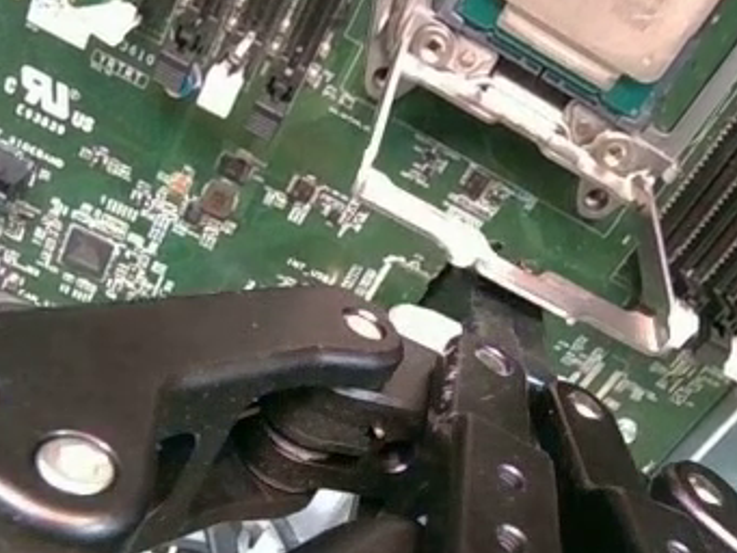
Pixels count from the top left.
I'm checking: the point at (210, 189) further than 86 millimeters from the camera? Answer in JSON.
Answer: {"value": true}
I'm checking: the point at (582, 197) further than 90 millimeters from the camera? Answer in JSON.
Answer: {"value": true}
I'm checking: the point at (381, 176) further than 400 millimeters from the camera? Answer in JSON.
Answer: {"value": false}
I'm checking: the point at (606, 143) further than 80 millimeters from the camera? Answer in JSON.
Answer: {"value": true}
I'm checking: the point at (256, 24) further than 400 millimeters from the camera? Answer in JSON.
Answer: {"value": false}
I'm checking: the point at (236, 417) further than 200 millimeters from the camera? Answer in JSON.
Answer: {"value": false}
